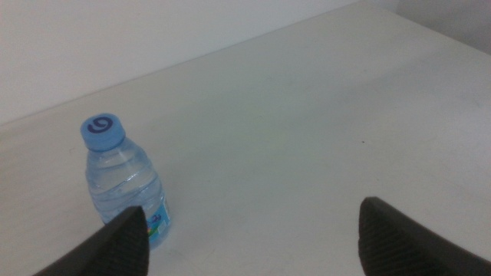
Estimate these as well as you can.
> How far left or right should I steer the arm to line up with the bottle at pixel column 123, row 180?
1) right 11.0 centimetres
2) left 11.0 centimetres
2
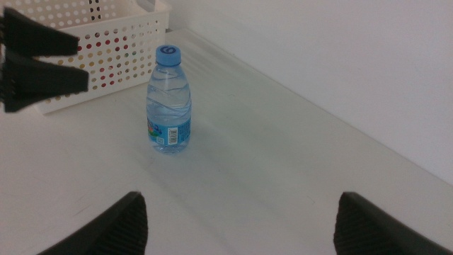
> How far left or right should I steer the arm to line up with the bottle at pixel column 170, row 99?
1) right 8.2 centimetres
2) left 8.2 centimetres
2
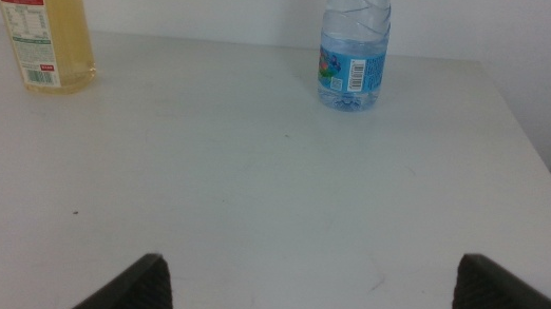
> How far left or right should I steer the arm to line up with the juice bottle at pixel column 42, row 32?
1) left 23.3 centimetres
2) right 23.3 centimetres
1
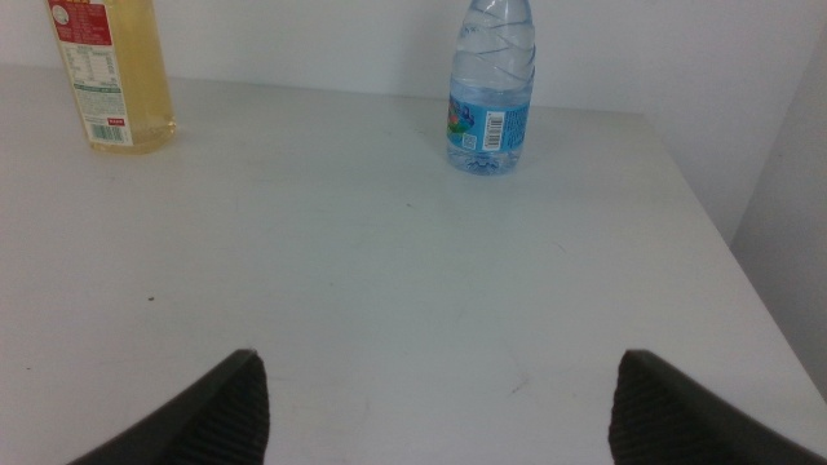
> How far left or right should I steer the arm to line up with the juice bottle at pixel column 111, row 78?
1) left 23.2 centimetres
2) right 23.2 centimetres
1
